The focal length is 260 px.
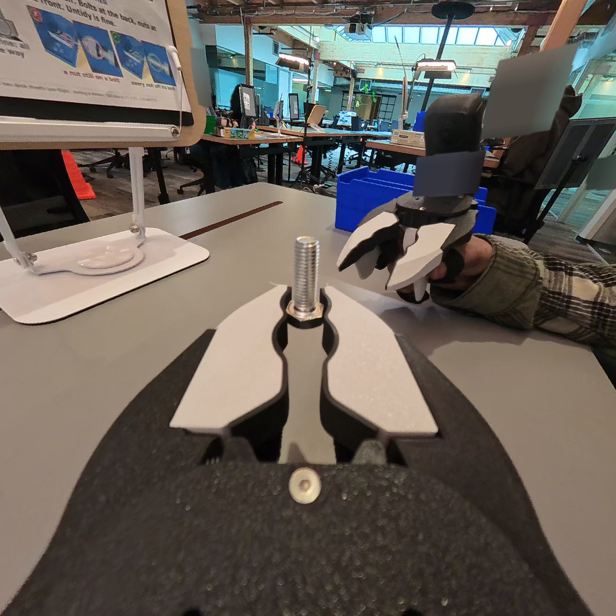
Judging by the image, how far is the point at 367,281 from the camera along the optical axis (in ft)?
1.26

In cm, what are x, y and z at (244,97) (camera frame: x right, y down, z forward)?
(-72.8, -241.9, 296.8)

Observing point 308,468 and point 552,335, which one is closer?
point 308,468

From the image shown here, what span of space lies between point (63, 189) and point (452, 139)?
4.042ft

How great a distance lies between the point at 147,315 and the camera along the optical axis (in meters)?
0.28

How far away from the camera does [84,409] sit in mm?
189

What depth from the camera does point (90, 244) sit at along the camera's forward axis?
1.250 ft

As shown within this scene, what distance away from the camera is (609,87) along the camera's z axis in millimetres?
3684

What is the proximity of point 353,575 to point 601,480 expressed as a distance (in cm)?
26.7

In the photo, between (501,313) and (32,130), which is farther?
(501,313)

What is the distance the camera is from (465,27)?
4.93 metres

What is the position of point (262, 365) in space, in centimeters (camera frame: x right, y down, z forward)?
(-1.4, 1.8, 8.0)

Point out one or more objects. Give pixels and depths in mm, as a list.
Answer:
- silver bolt (306, 266): 102 mm
- white stand (100, 263): 330 mm
- plaid sleeve (533, 293): 295 mm
- grey table (100, 350): 234 mm
- blue bin (370, 196): 484 mm

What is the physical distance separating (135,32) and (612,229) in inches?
182.53

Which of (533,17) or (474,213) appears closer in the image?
(474,213)

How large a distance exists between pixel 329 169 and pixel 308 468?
16.607 feet

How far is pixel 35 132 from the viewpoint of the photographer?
0.705 feet

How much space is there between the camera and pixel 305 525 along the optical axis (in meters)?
0.04
